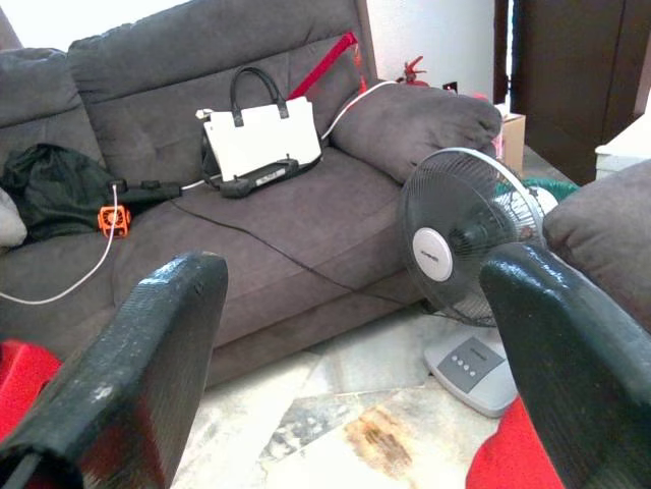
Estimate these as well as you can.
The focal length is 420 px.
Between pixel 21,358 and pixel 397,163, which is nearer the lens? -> pixel 21,358
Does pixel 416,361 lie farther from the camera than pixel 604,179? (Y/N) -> Y
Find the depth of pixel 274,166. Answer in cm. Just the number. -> 104.5
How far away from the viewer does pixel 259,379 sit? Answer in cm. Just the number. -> 111.8
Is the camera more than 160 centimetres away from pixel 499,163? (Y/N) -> N
